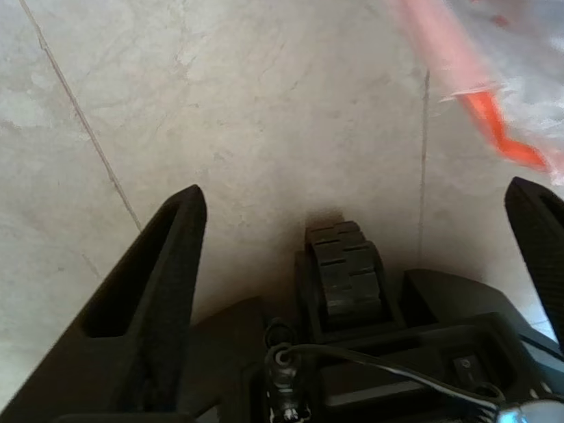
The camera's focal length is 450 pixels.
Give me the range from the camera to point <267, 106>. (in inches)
Approx. 16.3 in
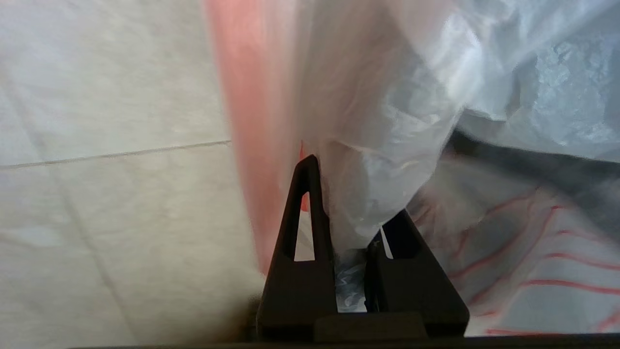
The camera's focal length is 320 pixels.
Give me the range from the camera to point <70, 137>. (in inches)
Approx. 12.5 in
